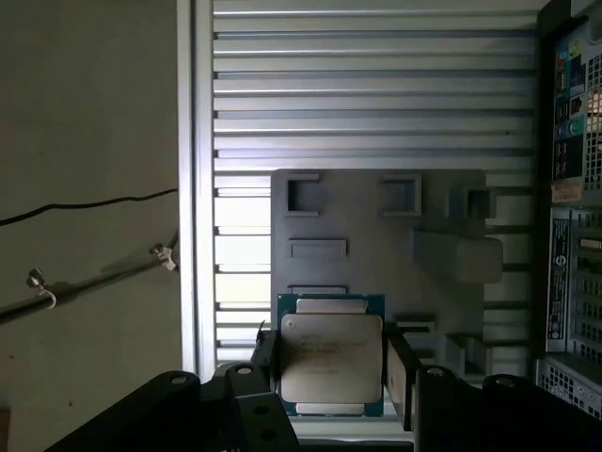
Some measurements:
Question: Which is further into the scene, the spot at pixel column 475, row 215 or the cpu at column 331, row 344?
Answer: spot at pixel column 475, row 215

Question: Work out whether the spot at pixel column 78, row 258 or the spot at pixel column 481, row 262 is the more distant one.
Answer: spot at pixel column 78, row 258

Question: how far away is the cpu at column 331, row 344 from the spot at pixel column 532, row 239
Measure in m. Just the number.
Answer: 0.319

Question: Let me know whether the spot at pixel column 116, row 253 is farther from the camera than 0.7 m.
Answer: yes

